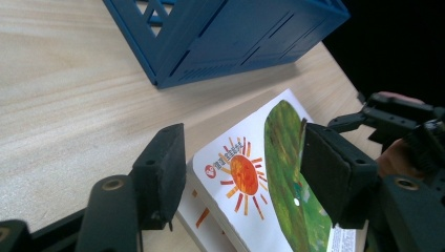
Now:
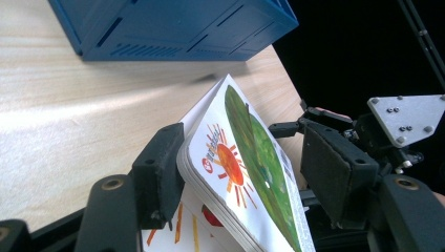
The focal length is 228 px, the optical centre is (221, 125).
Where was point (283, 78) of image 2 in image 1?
[336, 72]
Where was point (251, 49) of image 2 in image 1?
[300, 50]
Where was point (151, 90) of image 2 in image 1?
[213, 106]
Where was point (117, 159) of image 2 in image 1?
hidden
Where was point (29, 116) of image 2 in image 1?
[128, 142]
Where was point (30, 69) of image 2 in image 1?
[123, 104]
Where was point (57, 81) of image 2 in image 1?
[142, 110]
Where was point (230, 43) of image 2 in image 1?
[280, 49]
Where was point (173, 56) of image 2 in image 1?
[229, 71]
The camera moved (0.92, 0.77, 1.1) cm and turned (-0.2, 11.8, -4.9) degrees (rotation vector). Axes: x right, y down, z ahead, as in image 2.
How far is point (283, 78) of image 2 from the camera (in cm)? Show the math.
Match in image 1: (336, 72)
Lens distortion: small
With the camera's turn undone = (336, 72) rotated by (0.2, -11.8, 4.9) degrees = (286, 83)
Disparity in y = 83 - 78 = 5 px, too small to triangulate
Depth ≈ 49.9 cm
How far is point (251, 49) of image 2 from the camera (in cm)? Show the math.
Match in image 1: (300, 50)
Lens distortion: small
With the camera's turn undone = (300, 50) rotated by (0.2, -11.8, 4.9) degrees = (256, 58)
Disparity in y = 58 - 49 = 9 px, too small to triangulate
Depth ≈ 29.7 cm
